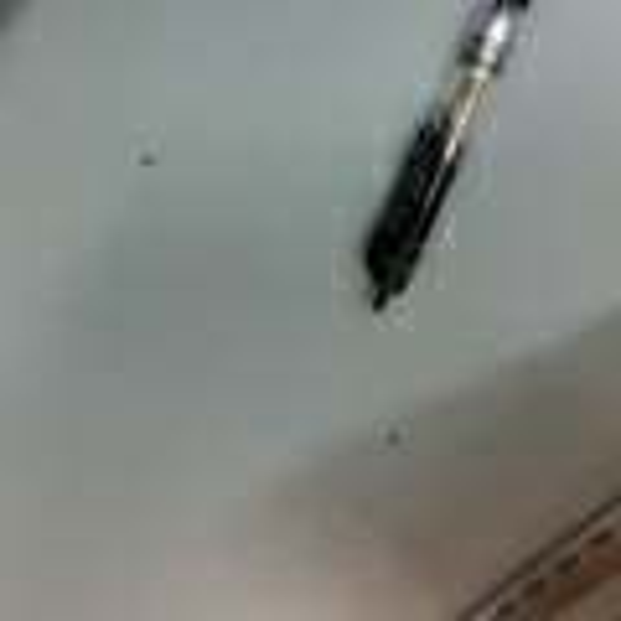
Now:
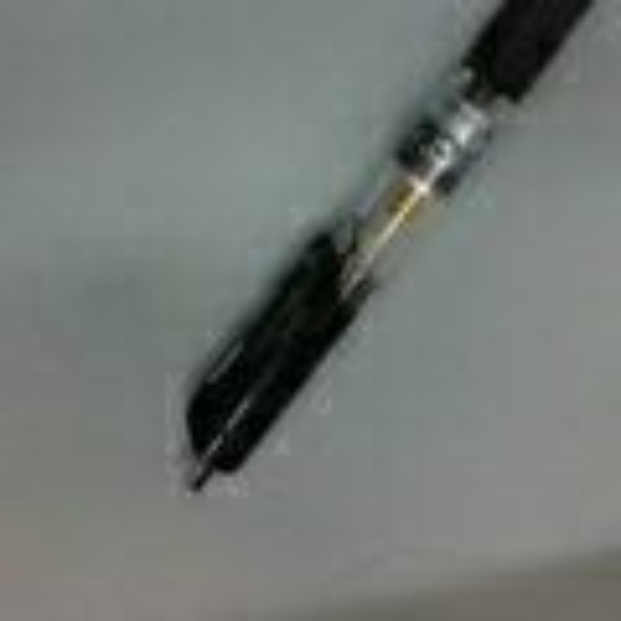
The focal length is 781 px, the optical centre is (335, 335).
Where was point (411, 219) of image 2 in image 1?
[480, 97]
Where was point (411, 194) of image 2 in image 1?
[475, 81]
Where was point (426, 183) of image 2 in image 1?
[483, 71]
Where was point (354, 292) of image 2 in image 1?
[456, 154]
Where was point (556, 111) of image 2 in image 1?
[551, 7]
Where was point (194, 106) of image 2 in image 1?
[331, 68]
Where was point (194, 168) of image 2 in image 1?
[337, 107]
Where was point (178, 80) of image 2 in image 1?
[319, 55]
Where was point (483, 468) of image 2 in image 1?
[560, 254]
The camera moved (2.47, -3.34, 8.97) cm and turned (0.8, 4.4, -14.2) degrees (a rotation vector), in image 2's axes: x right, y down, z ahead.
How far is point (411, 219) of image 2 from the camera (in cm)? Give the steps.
Same point in image 1: (480, 97)
Lens distortion: small
With the camera's turn undone = (480, 97) rotated by (-0.8, -4.4, 14.2) degrees = (470, 147)
Disparity in y = 147 - 219 = -72 px
Pixels from centre = 147 - 335 = -188 px
Depth = (focal length * move down - pixels from centre * move ahead) / disparity = (781 * (-3.34) - (-188) * 8.97) / (-72) = (-2608.54 - (-1686.36)) / (-72) = -922.18 / (-72) = 12.8 cm
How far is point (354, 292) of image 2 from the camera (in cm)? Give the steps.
Same point in image 1: (456, 154)
Lens distortion: small
With the camera's turn undone = (456, 154) rotated by (-0.8, -4.4, 14.2) degrees = (434, 195)
Disparity in y = 195 - 292 = -97 px
Pixels from centre = 195 - 335 = -140 px
Depth = (focal length * move down - pixels from centre * move ahead) / disparity = (781 * (-3.34) - (-140) * 8.97) / (-97) = (-2608.54 - (-1255.8)) / (-97) = -1352.74 / (-97) = 13.9 cm
